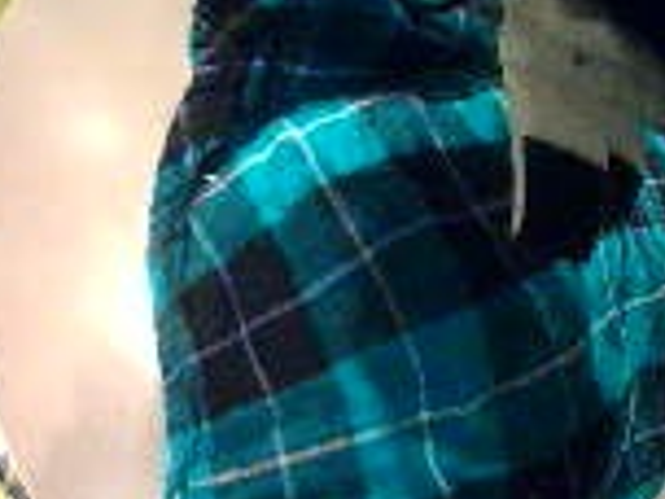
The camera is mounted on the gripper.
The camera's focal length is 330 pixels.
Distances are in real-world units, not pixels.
How far from the spot at pixel [98, 347] is the spot at pixel [422, 439]? Round it.
5 in
How far from the spot at pixel [124, 361] is the spot at pixel [286, 413]? Round it.
3 in
How far from the spot at pixel [387, 133] is the spot at pixel [32, 247]? Round it.
6 in
Find the depth of the spot at pixel [422, 439]. Round it.
3 in
